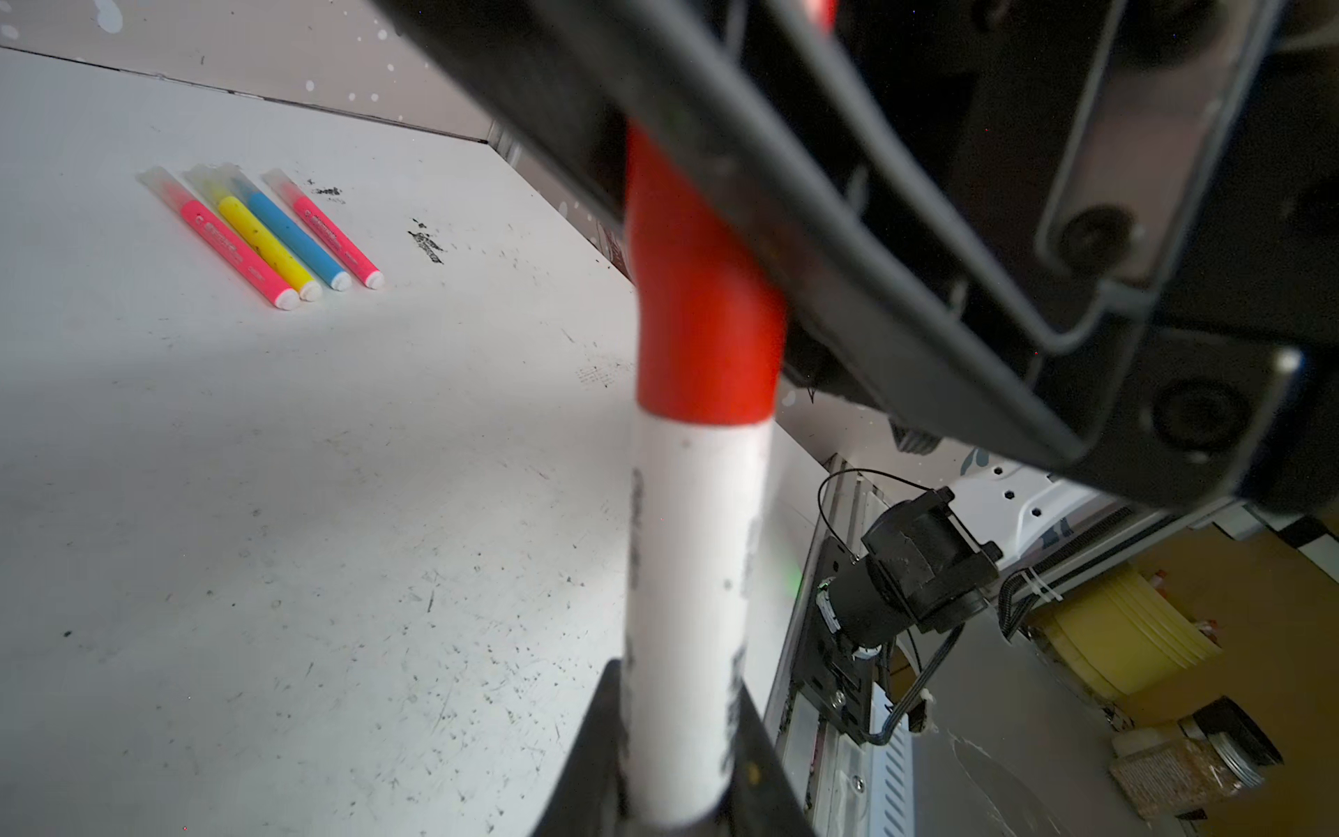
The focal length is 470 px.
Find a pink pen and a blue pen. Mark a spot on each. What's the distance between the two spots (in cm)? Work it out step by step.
Pink pen: pixel (276, 178), depth ~ 40.1 cm
Blue pen: pixel (300, 242), depth ~ 36.3 cm
Offset in the image plane ~ 8.1 cm
Depth offset = 40.1 - 36.3 = 3.8 cm
Distance = sqrt(offset in the image plane**2 + depth offset**2) = sqrt(8.1**2 + 3.8**2) = 8.9 cm
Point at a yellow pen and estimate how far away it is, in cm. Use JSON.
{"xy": [202, 176], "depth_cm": 36.2}
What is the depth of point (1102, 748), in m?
0.566
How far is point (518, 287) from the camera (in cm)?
51.8
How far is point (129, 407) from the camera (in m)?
0.238
